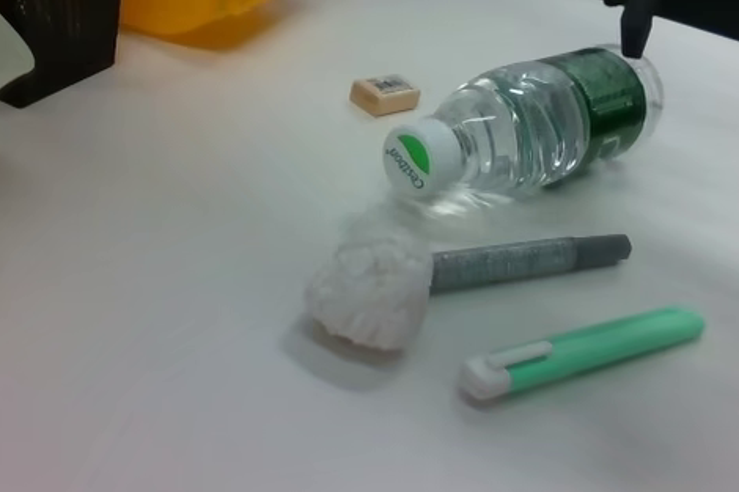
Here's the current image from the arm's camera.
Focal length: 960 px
1. Suppose the eraser were placed in the paper ball's spot. Would it appear larger in the camera image than it does now?
yes
2. Seen from the camera, does reaching the paper ball from its right put the hand between the bottle at pixel [538, 120] and the paper ball?
yes
3. Would panning the wrist camera slightly left bring the bottle at pixel [538, 120] nearer the image centre?
no
4. After turning the picture upside down, would the eraser end up nearer the top edge than the paper ball?
no
